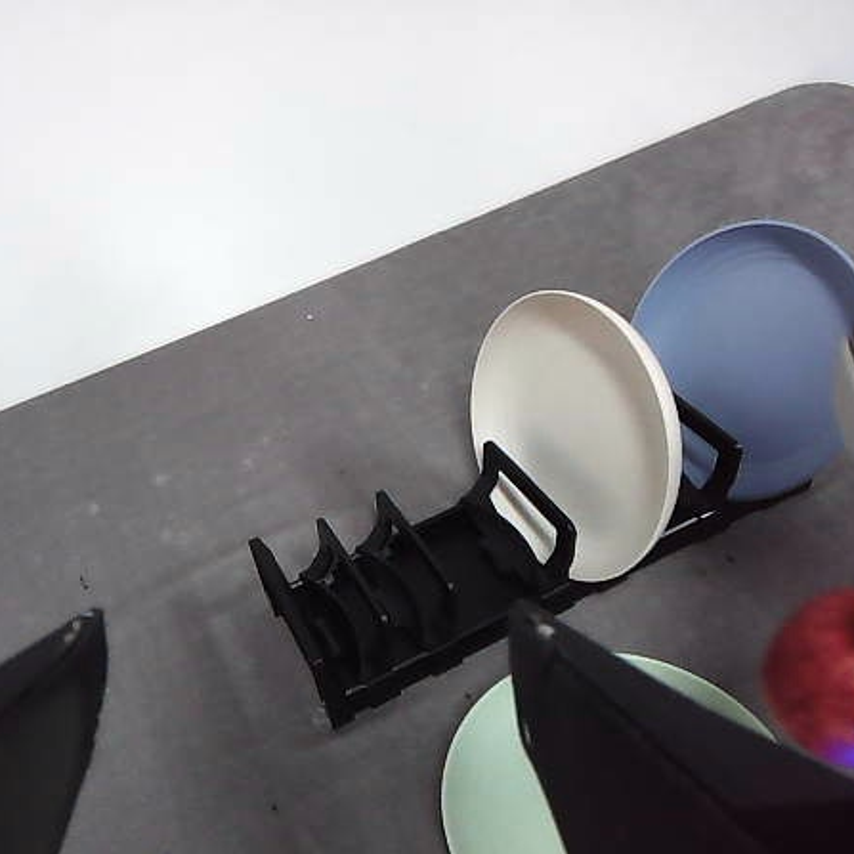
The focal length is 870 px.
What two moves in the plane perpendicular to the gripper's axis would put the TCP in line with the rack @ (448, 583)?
9.0 cm to the right and 20.0 cm down.
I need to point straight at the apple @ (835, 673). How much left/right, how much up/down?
21.3 cm to the right and 13.2 cm down.
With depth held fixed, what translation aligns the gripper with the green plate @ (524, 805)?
12.9 cm to the right and 30.6 cm down.
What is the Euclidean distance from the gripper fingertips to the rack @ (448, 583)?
44.1 cm.
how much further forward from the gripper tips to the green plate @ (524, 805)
30.3 cm.
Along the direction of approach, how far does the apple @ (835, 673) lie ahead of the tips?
18.5 cm.
